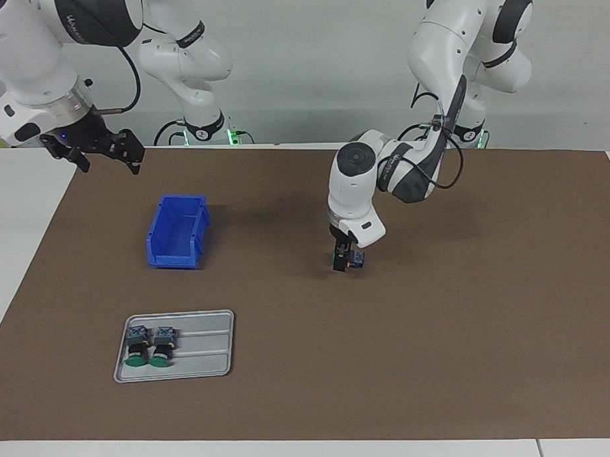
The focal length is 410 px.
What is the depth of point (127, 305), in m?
0.938
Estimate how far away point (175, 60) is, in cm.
108.0
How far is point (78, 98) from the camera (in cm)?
57.0
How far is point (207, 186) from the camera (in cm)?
114.9
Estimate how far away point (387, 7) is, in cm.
151.8
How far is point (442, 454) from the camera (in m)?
0.772
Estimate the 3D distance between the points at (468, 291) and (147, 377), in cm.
73.2
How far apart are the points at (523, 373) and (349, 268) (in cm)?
44.0
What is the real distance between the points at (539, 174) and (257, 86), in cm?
118.4
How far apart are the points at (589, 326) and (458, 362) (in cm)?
32.4
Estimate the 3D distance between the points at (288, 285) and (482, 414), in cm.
49.2
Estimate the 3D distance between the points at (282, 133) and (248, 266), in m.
1.143
